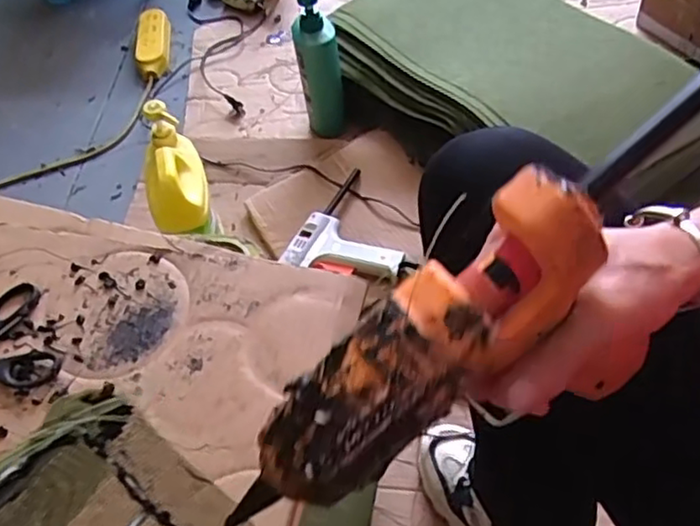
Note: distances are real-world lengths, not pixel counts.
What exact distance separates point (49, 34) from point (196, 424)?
1149mm

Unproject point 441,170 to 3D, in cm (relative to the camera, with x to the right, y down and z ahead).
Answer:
(7.1, -7.3, 52.2)

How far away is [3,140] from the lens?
1.205 meters

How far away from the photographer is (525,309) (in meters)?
0.259

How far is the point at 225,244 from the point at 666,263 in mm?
415

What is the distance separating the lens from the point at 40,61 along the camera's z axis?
1.297 m

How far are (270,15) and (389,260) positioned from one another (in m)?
0.685

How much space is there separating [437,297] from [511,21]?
934mm

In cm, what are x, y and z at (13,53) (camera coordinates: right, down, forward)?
(-67.6, -42.1, 132.3)

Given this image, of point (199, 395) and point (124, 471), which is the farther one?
point (199, 395)

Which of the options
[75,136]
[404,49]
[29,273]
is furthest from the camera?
[75,136]

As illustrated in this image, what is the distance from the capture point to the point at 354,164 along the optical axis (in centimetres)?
104.4

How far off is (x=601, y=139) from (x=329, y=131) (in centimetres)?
43.9

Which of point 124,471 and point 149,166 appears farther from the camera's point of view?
point 149,166

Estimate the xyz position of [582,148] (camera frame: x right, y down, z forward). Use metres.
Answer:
(0.317, -0.157, 0.909)

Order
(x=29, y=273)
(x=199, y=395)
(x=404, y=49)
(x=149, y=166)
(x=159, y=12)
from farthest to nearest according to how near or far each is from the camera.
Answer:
1. (x=159, y=12)
2. (x=404, y=49)
3. (x=149, y=166)
4. (x=29, y=273)
5. (x=199, y=395)

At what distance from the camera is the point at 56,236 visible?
0.588 metres

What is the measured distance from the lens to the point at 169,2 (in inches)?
55.65

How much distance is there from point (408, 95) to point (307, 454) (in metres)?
0.820

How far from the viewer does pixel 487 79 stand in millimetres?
935

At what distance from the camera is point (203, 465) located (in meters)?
0.468

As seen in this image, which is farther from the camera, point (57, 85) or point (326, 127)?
point (57, 85)

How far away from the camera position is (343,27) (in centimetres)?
108.9
